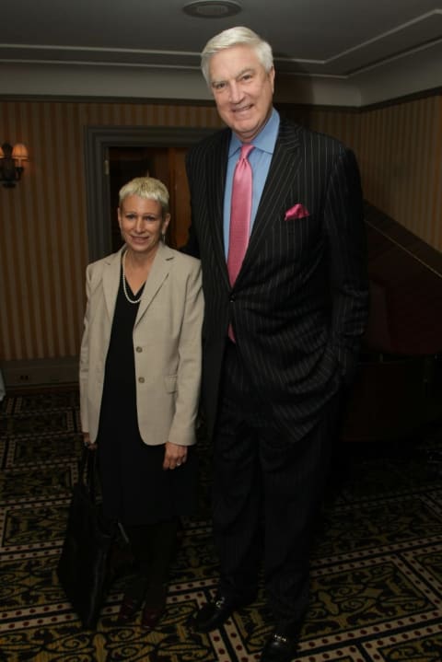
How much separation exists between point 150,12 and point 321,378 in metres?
2.67

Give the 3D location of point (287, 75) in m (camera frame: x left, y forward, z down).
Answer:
(-0.57, 5.39, -2.19)

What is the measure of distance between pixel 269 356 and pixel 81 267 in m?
4.05

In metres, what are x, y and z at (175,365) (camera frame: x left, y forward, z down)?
(0.15, 2.10, 0.12)

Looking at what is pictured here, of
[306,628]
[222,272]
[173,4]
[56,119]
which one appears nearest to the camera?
[222,272]

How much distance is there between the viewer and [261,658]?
2.13 meters

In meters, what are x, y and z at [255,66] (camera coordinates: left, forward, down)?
(-0.10, 1.74, -0.73)

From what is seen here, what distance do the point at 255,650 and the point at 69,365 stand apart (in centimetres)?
388

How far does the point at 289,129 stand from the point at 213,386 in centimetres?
82

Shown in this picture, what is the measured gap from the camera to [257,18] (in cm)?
375

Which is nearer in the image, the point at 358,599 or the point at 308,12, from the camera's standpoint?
the point at 358,599

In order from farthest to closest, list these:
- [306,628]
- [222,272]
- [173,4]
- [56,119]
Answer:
[56,119]
[173,4]
[306,628]
[222,272]

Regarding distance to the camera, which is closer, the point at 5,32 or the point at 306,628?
the point at 306,628

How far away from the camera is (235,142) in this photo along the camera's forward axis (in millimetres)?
1966

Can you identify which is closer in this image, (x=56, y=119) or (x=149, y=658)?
(x=149, y=658)

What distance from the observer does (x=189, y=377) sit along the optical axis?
6.79 ft

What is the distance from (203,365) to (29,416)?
9.80 ft

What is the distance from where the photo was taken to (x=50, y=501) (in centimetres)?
334

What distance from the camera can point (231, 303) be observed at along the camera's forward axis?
186 cm

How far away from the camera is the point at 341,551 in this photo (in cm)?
284

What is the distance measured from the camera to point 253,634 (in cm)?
228

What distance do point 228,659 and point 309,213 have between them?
5.00 ft

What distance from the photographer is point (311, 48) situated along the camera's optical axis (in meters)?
4.39
